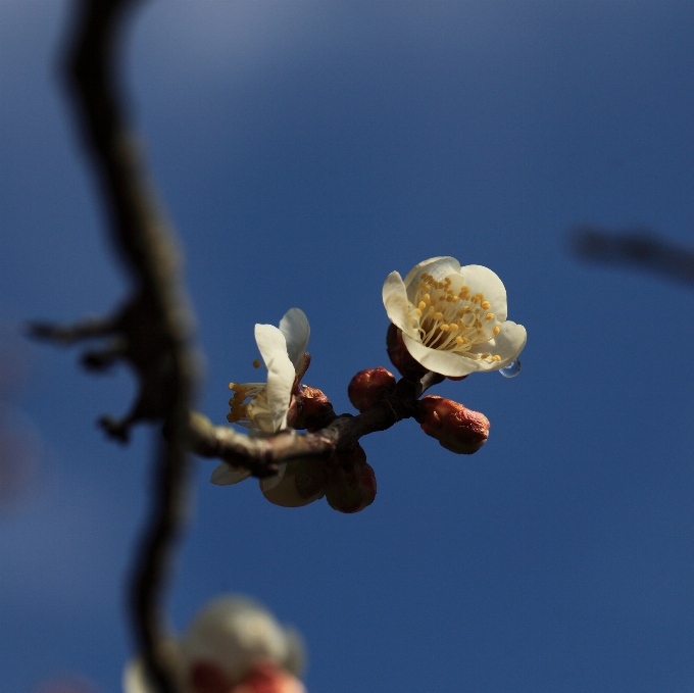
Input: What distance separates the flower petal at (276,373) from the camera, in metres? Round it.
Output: Around 0.14 m.
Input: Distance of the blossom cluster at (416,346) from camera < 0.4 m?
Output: Yep.
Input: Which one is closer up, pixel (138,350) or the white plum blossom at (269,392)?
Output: Pixel (138,350).
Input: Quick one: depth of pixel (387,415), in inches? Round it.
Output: Around 6 in.
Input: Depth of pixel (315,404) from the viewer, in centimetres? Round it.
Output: Around 15 cm.
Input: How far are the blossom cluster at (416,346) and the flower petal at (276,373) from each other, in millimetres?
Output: Around 23 mm.
